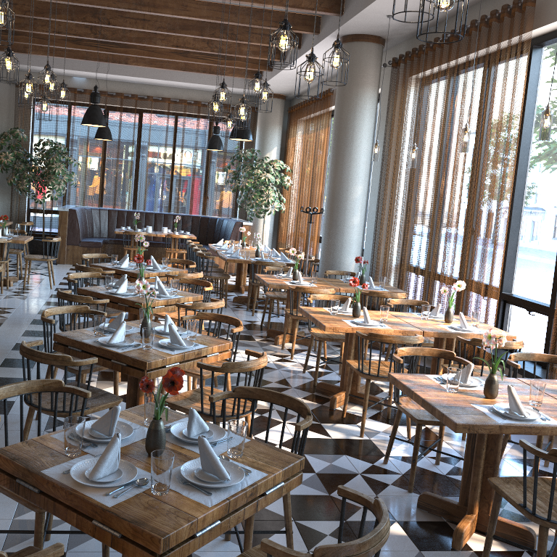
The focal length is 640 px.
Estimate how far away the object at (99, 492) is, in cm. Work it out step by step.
Edge pixels: (51, 467), (140, 492)
Actual size ≈ 32.3 cm
Apparent size = √((140 - 51)² + (492 - 467)²) = 92 px
Distance from the camera = focal length × actual size / apparent size = 640 × 32.3 / 92 = 224.7 cm
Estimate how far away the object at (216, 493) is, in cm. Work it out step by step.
Edge pixels: (170, 487), (266, 474)
Actual size ≈ 34.7 cm
Apparent size = √((266 - 170)² + (487 - 474)²) = 97 px
Distance from the camera = focal length × actual size / apparent size = 640 × 34.7 / 97 = 228.9 cm
